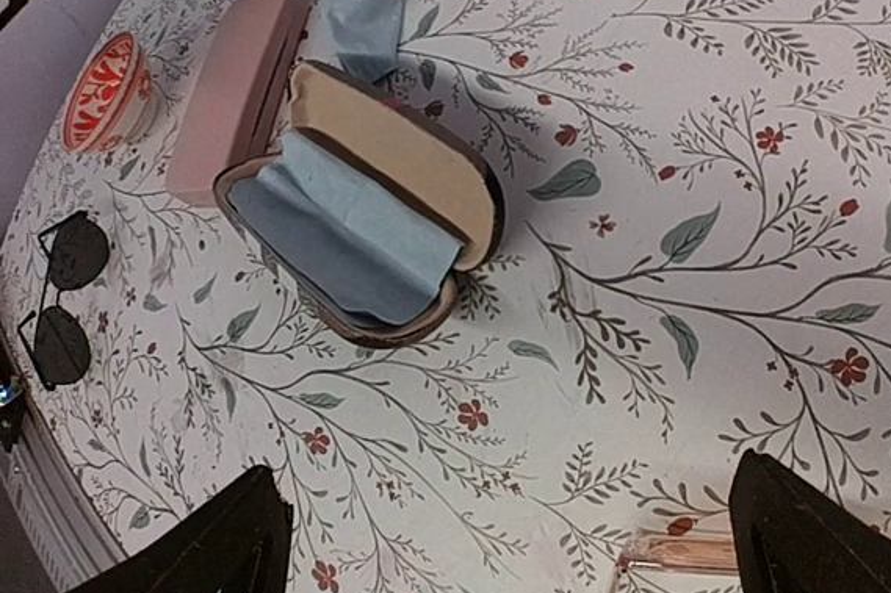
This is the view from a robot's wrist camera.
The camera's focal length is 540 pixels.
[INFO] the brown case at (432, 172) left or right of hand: Left
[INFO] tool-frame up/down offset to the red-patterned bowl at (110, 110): 2.8 cm up
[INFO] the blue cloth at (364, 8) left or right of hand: Left
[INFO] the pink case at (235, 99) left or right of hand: Left
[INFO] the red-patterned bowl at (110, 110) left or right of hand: Left
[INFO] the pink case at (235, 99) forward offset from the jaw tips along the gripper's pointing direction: 25.0 cm
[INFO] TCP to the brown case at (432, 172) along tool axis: 17.0 cm
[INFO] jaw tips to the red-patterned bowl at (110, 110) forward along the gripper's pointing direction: 27.4 cm
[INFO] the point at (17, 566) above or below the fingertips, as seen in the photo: Below
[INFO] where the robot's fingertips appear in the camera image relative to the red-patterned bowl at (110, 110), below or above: Below
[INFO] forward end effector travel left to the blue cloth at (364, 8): 26.4 cm
